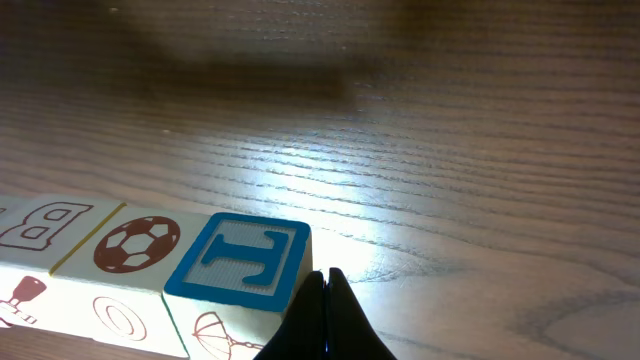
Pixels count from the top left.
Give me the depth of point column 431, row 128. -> about 14 centimeters
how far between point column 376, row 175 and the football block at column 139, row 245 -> about 10 centimeters
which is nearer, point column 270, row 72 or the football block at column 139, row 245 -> the football block at column 139, row 245
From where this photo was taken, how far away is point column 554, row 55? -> about 12 centimeters
